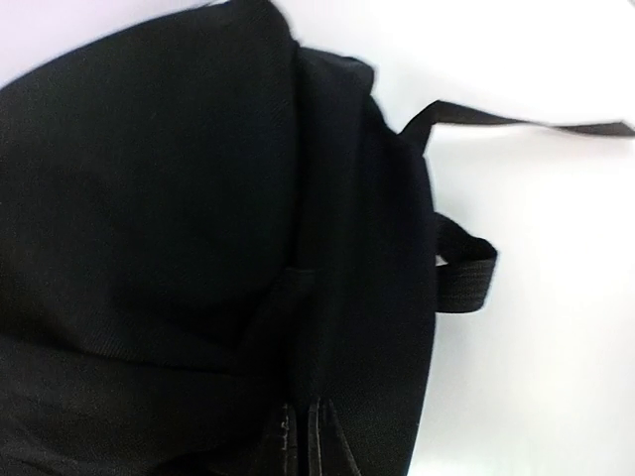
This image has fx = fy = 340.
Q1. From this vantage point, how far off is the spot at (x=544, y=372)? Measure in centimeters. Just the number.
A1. 15.1

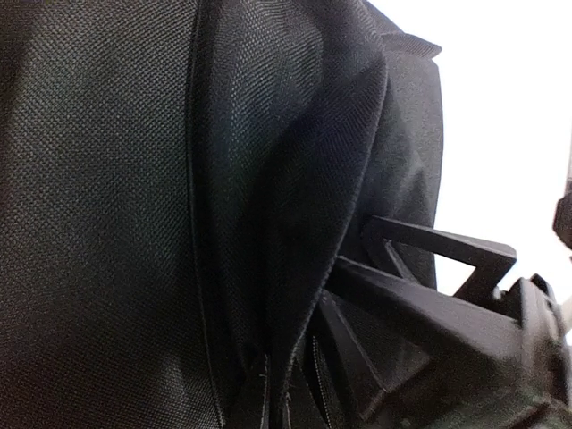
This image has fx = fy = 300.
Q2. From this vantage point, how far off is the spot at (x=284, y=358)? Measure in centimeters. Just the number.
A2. 8.2

